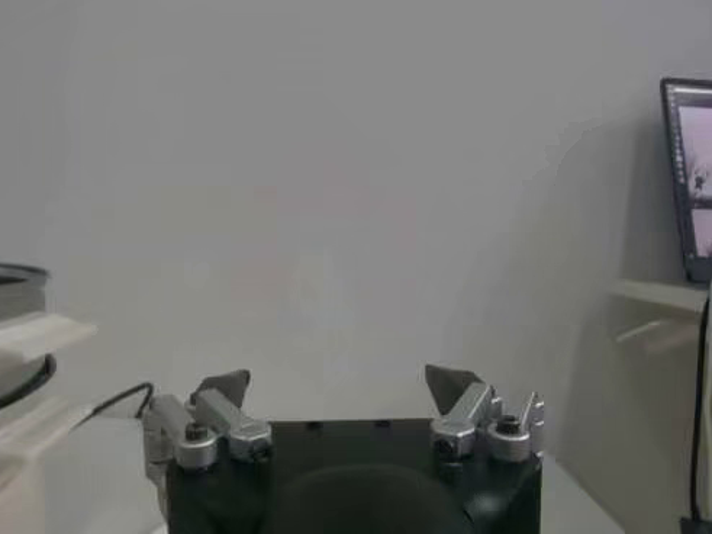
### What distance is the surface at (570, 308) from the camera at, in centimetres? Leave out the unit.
67.6

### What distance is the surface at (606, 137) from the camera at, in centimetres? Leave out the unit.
66.1

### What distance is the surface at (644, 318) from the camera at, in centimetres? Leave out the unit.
61.9

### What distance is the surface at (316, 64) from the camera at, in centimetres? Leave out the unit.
62.3

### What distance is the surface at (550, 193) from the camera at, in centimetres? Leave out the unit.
66.2

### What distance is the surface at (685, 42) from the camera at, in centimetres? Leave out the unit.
65.7

